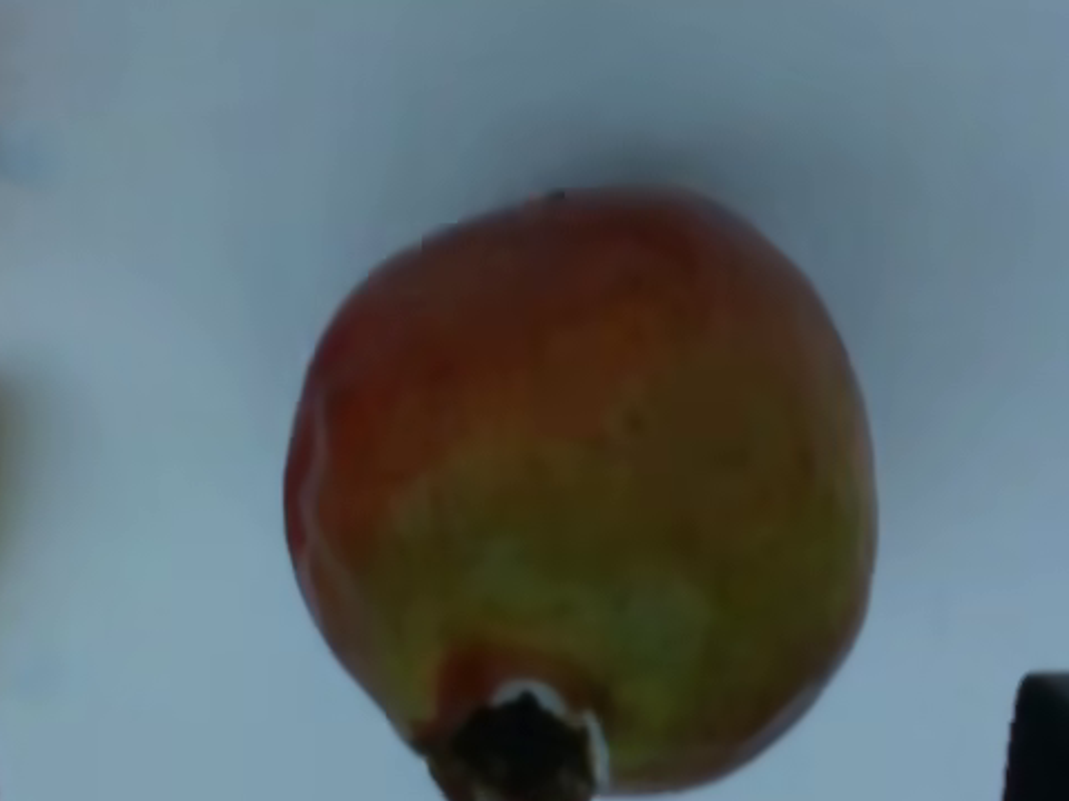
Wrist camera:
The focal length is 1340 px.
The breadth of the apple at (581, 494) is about 77 mm.
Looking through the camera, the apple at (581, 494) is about 152 mm away.
